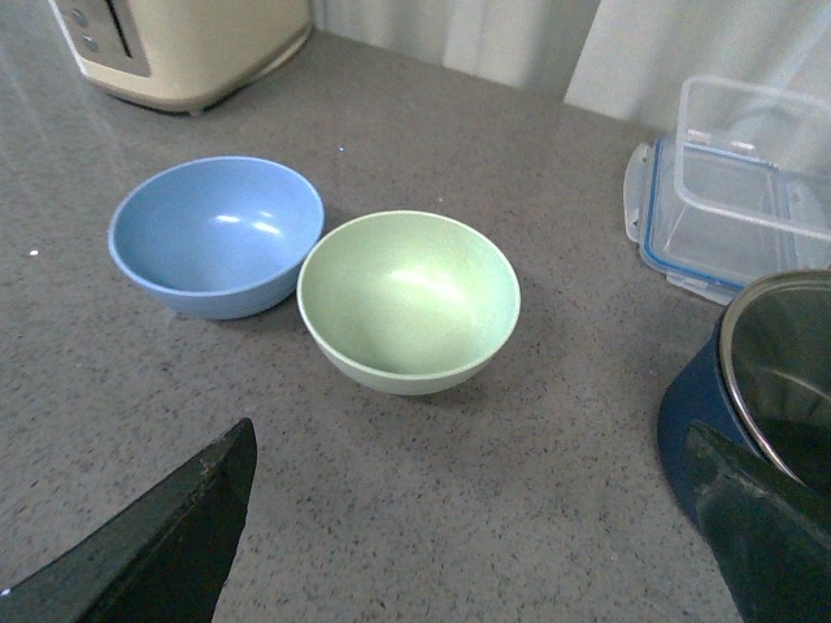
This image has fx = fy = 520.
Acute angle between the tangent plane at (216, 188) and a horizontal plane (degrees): 64
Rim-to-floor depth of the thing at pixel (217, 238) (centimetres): 5.1
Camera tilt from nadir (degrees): 40
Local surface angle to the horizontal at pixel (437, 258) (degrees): 67
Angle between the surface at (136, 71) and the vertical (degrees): 1
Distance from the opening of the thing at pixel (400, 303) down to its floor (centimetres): 5.6
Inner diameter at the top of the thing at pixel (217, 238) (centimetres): 12.8
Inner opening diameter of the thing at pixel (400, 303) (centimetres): 12.8
